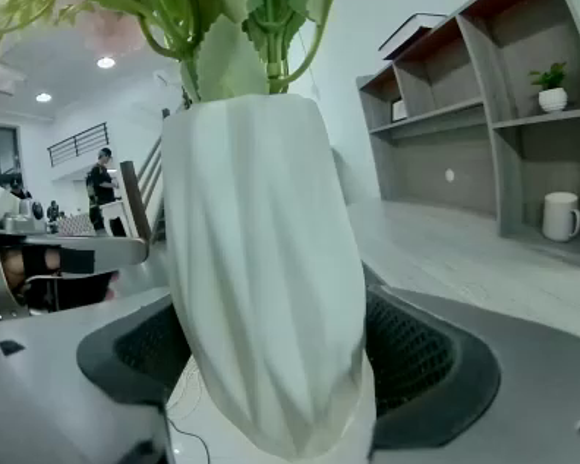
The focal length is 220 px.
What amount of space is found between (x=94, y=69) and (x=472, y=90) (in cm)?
582.4

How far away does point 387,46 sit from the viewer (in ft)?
1.700

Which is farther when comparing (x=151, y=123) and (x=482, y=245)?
(x=151, y=123)

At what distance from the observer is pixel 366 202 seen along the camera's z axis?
3.509 feet

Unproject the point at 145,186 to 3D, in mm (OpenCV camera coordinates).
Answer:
(-2351, -657, 3152)

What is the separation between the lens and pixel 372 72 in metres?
0.912

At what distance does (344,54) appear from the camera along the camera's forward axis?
1.078 m

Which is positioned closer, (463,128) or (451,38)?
(451,38)

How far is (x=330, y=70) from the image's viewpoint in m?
1.361

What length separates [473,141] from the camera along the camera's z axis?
0.543 m

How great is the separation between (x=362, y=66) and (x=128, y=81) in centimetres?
452.6

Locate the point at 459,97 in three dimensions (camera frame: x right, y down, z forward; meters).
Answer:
(0.547, -0.396, 0.517)

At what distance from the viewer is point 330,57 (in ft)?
4.173

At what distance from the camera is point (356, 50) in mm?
949

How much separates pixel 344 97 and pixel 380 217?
39.06 inches

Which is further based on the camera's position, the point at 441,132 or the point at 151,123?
the point at 151,123

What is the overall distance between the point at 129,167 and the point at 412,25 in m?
3.544
